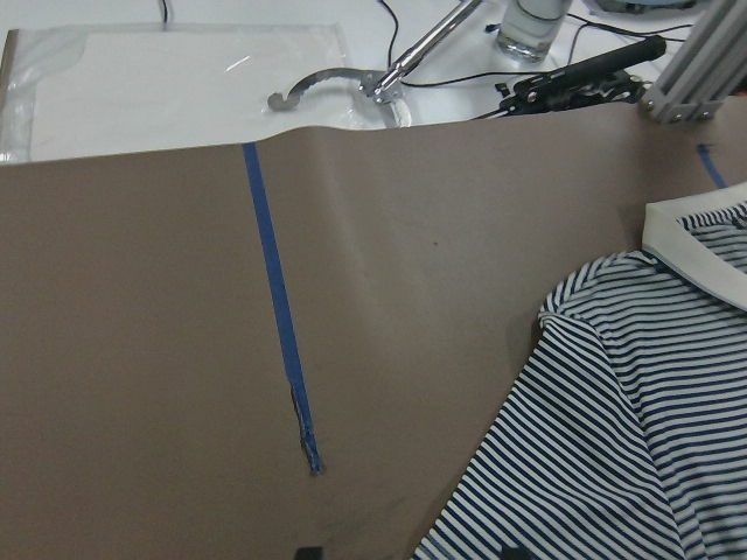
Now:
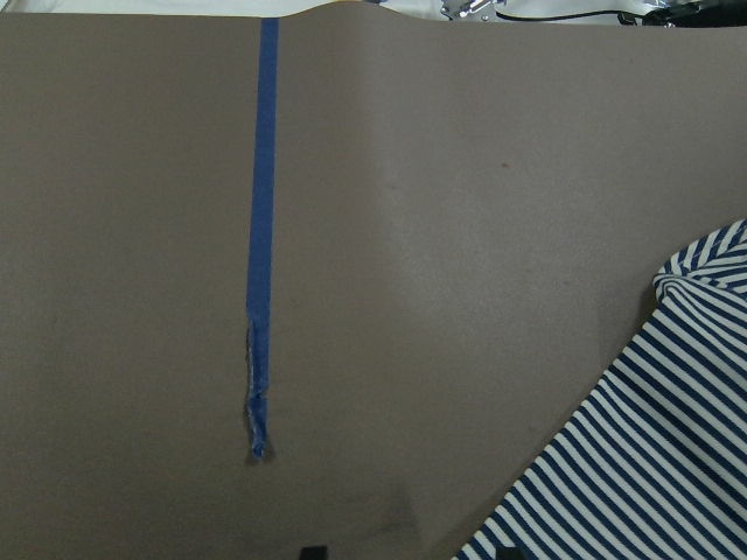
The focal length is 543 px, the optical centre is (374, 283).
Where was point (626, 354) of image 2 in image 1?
[525, 369]
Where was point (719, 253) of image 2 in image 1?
[576, 290]
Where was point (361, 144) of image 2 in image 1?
[336, 242]
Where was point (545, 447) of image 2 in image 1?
[485, 435]
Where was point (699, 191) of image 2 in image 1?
[561, 247]
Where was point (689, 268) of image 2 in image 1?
[558, 305]
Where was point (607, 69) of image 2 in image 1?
[494, 158]
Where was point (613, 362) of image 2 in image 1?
[519, 375]
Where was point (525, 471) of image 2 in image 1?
[476, 451]
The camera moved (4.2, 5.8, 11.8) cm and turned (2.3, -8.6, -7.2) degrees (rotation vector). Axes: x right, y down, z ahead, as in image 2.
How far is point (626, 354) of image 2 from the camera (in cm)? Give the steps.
Same point in image 1: (525, 369)
Lens distortion: small
Without the rotation = (525, 369) rotated by (-2.3, 8.6, 7.2) degrees = (604, 422)
Disparity in y = 422 - 354 = 68 px
Pixels from centre = 422 - 283 = 139 px
Depth = (focal length * move down - pixels from centre * move ahead) / disparity = (543 * 5.8 - 139 * 11.8) / 68 = (3149.4 - 1640.2) / 68 = 1509.2 / 68 = 22.2 cm
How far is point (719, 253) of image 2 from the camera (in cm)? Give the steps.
Same point in image 1: (576, 290)
Lens distortion: small
Without the rotation = (576, 290) rotated by (-2.3, 8.6, 7.2) degrees = (671, 346)
Disparity in y = 346 - 253 = 93 px
Pixels from centre = 346 - 283 = 63 px
Depth = (focal length * move down - pixels from centre * move ahead) / disparity = (543 * 5.8 - 63 * 11.8) / 93 = (3149.4 - 743.4) / 93 = 2406 / 93 = 25.9 cm
